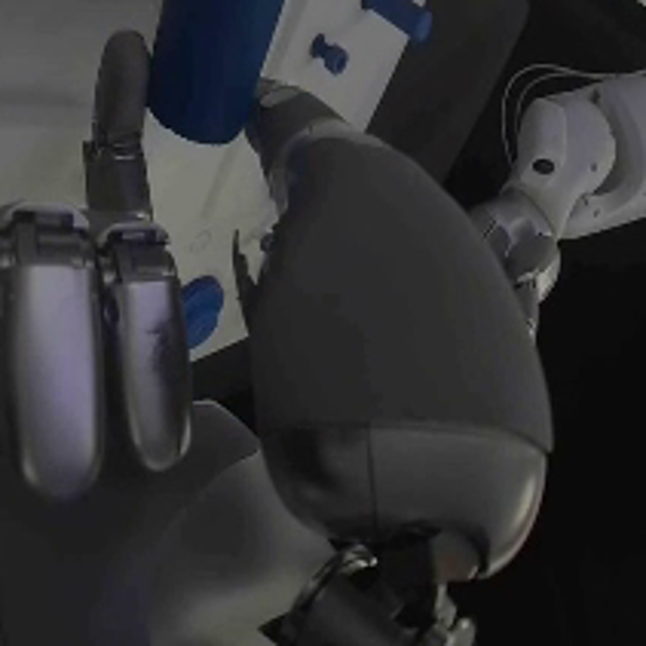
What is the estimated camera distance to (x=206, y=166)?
22.0cm

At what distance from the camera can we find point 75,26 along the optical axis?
0.367 feet

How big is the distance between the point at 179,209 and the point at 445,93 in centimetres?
37.0

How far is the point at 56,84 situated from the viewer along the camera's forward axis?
0.397 ft

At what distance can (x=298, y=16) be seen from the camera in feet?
0.627

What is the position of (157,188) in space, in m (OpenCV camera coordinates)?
(-0.087, -0.056, 0.202)

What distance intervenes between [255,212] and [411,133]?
0.242m

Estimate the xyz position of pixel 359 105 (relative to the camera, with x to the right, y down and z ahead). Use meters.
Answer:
(0.034, -0.132, 0.306)

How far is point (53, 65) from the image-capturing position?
0.378 ft

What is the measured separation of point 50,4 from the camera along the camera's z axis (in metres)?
0.099

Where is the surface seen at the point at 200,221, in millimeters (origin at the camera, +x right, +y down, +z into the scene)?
(-77, -51, 251)

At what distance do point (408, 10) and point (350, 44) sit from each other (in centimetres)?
4.8

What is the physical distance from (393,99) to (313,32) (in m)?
0.168

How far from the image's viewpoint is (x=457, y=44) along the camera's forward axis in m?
0.405

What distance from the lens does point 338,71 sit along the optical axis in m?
0.213

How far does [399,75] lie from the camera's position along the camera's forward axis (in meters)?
0.337
